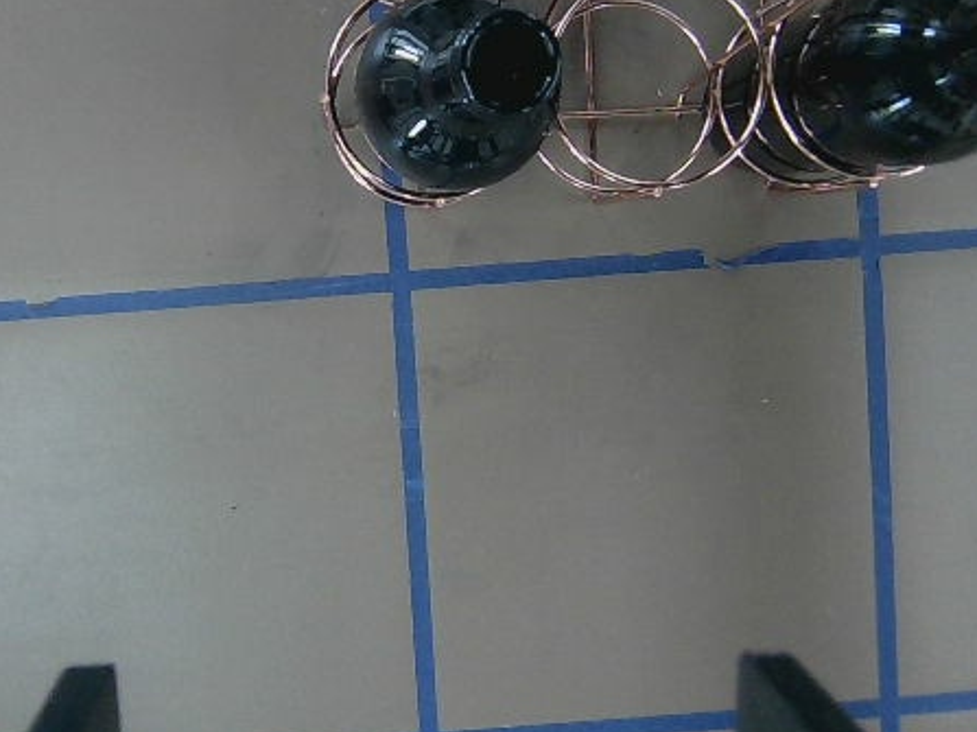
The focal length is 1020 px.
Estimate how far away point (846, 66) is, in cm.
36.1
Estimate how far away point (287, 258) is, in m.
0.515
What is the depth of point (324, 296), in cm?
51.6
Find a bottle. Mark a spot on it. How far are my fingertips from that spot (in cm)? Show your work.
Where the fingertips would meet: pixel (420, 674), depth ≈ 16.0 cm
Bottle: pixel (455, 68), depth ≈ 26.3 cm
Forward = object depth - fingertip depth = 26.3 - 16.0 = 10.3 cm
Right of the fingertips ≈ 1.7 cm
Down from the fingertips ≈ -12.0 cm
Distance = sqrt(forward^2 + right^2 + down^2) = sqrt(10.3^2 + 1.7^2 + (-12.0)^2) = 15.9 cm
